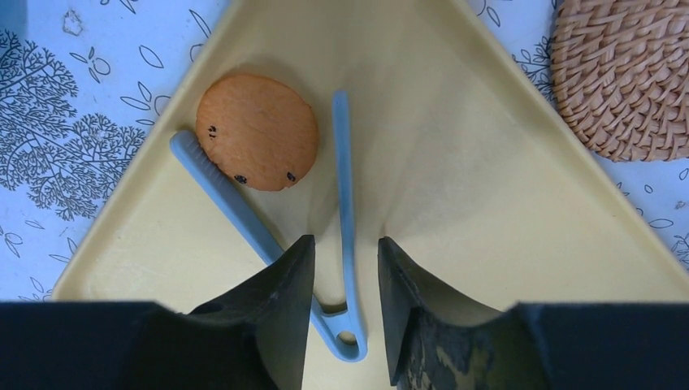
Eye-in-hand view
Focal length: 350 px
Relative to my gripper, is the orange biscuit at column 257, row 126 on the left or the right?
Hmm, left.

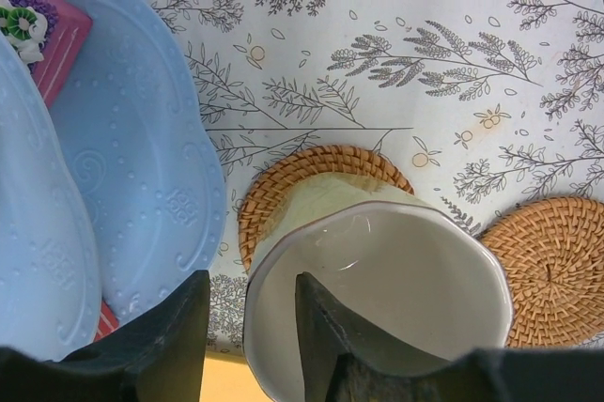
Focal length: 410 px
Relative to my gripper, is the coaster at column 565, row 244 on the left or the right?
Hmm, right.

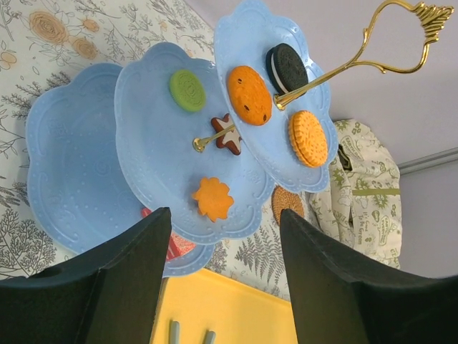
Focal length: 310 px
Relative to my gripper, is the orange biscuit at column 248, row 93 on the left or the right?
Hmm, right.

